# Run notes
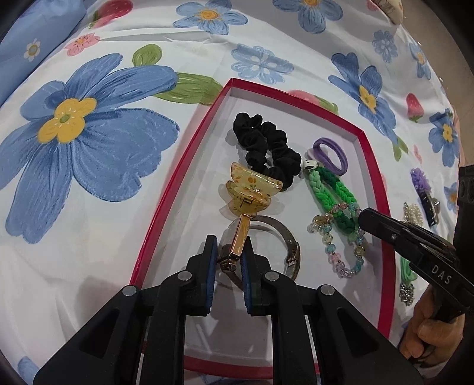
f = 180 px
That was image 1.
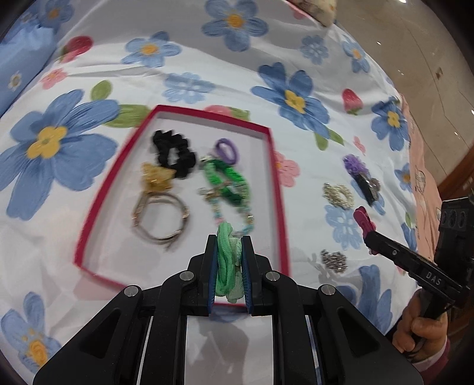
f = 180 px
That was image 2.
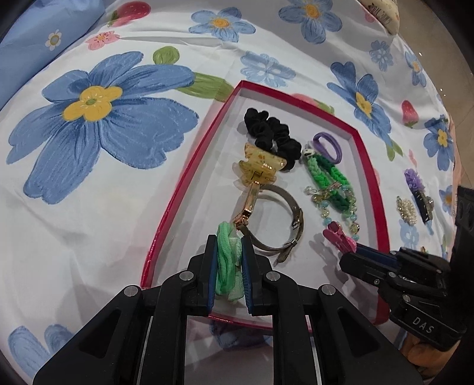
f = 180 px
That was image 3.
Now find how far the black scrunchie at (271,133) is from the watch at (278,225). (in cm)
roughly 9.9 centimeters
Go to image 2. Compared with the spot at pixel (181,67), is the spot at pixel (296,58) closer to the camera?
no
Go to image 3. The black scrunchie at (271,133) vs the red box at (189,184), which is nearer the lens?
the red box
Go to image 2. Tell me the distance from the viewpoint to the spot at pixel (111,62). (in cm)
roughly 28.2 centimeters
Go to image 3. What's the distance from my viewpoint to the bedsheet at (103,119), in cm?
roughly 15.7 centimeters
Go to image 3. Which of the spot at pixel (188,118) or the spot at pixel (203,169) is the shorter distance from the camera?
the spot at pixel (203,169)
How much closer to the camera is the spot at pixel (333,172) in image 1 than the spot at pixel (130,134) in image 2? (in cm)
7.5 centimeters
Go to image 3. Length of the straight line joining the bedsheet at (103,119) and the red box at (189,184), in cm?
roughly 13.1 centimeters
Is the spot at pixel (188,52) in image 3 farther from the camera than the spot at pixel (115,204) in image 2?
yes
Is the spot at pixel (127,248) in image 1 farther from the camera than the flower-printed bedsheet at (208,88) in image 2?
no
